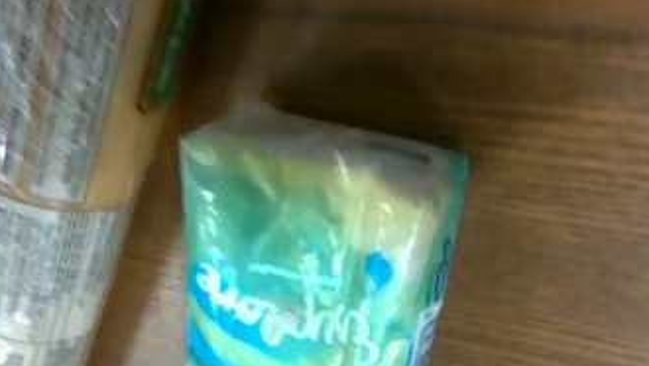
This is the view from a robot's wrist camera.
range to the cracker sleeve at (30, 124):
0.130 m
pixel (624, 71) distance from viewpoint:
0.116 m
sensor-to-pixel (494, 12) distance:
0.122 m
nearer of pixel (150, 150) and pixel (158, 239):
Pixel (150, 150)
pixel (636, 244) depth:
0.125 m
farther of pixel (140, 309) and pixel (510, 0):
Pixel (140, 309)
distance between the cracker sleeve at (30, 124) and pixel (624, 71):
0.115 m
